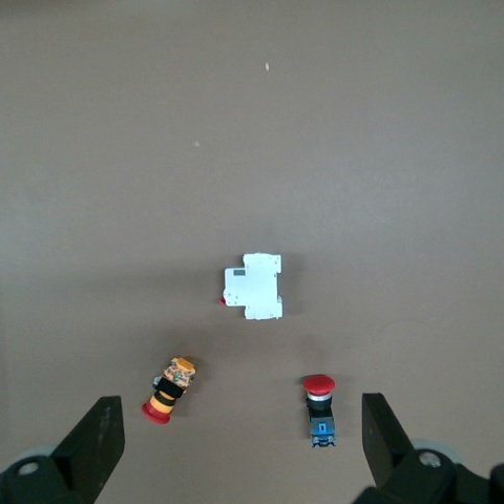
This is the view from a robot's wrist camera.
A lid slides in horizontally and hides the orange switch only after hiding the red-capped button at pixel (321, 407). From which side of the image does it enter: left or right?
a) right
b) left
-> a) right
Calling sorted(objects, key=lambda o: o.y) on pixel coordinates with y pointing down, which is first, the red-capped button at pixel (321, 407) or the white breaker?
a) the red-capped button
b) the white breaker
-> b) the white breaker
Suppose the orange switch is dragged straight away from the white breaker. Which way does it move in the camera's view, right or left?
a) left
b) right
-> a) left
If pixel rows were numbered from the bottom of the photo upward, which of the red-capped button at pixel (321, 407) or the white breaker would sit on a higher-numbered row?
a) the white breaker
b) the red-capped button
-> a) the white breaker
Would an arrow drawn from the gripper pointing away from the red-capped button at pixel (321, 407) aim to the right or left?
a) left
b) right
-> a) left
